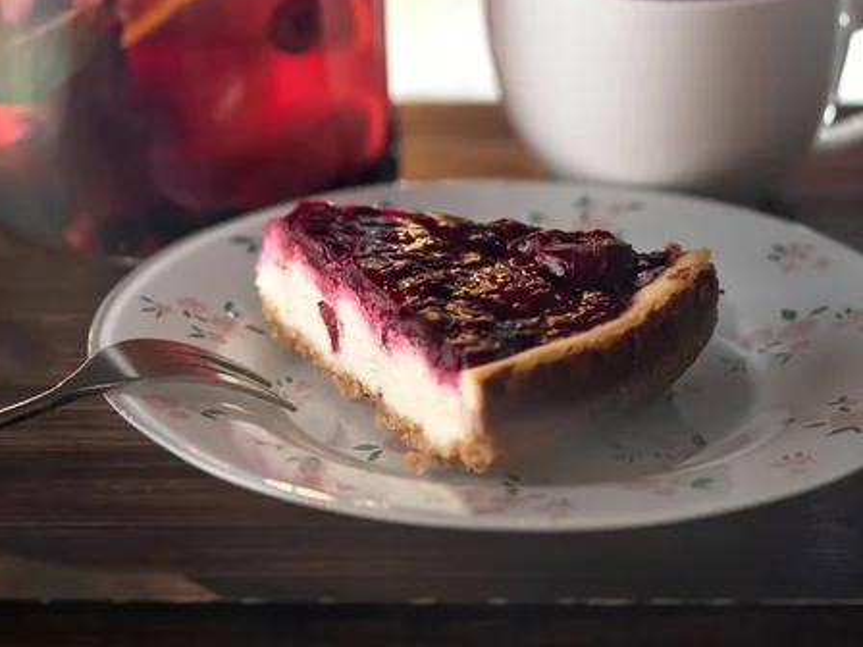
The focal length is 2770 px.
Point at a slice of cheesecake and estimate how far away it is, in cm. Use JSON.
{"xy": [484, 324], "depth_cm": 62.6}
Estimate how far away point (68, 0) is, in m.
0.71
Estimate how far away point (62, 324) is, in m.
0.70
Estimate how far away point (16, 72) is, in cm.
72.1
